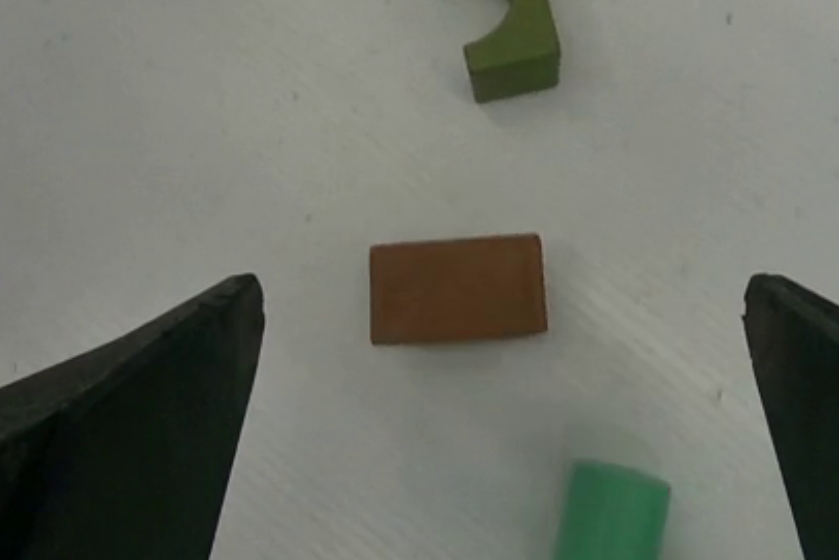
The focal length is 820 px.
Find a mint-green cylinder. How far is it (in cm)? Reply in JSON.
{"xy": [614, 517], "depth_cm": 21.8}
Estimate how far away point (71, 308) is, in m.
0.268
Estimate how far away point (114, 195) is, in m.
0.278
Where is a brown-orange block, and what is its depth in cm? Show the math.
Location: (472, 288)
Edges: (371, 297), (542, 284)
Size in pixels = sqrt((542 - 371)^2 + (297 - 284)^2) = 171 px
True size ≈ 5.1 cm
Distance from the camera = focal length * true size / size in pixels = 820 * 5.1 / 171 = 24.5 cm
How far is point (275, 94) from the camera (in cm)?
28.5
